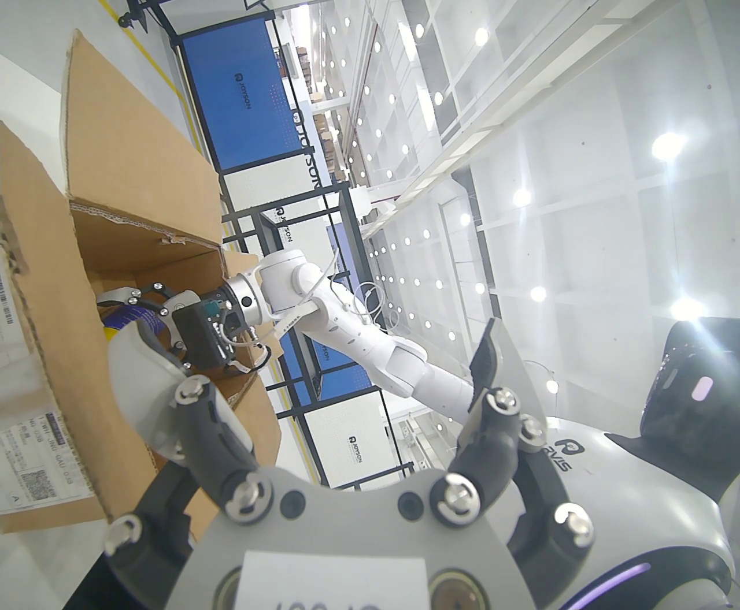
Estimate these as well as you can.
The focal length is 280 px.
Operator: Is the spot at pixel x=499, y=289 in excess of 3 m from the lens? (Y/N)
Robot: Y.
Operator: How far back from the lens is the spot at pixel x=618, y=75?
Robot: 2.52 m.
Operator: 9 m — is the spot at pixel x=524, y=330 closer than that to the camera? (Y/N)
Robot: Y.
Operator: Which is further into the scene, the spot at pixel x=368, y=345 or the spot at pixel x=631, y=278?
Robot: The spot at pixel x=631, y=278.
